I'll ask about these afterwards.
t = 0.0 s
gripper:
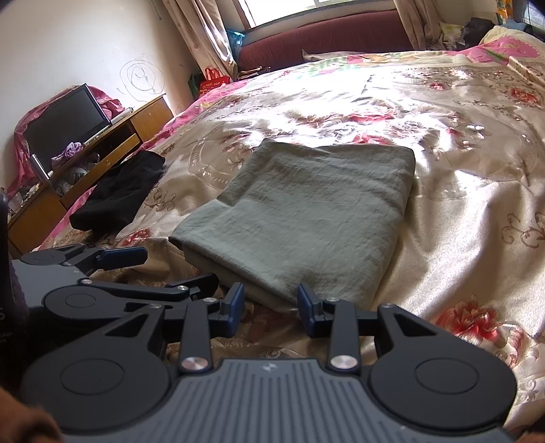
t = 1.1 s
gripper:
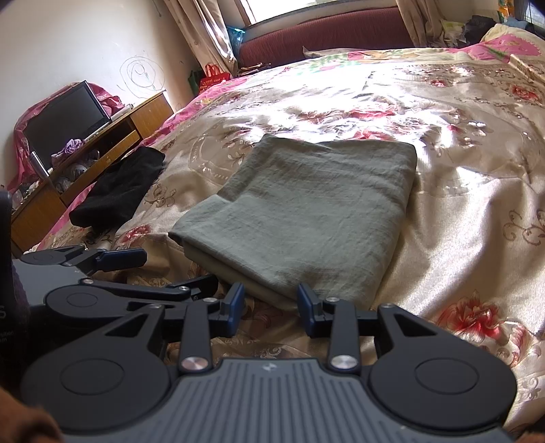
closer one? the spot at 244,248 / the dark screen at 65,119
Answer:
spot at 244,248
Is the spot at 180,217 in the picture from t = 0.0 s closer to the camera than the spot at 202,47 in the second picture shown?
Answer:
yes
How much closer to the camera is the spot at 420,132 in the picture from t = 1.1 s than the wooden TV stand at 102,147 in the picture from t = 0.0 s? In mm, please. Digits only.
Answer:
945
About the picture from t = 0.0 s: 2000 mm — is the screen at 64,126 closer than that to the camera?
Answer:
yes
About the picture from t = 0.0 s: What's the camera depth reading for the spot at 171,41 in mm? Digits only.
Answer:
1987
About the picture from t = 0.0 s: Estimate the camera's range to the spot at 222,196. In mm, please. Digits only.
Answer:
287
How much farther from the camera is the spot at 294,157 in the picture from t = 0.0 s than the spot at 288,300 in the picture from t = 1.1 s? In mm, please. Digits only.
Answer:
130
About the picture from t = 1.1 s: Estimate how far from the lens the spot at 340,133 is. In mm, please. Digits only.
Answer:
385
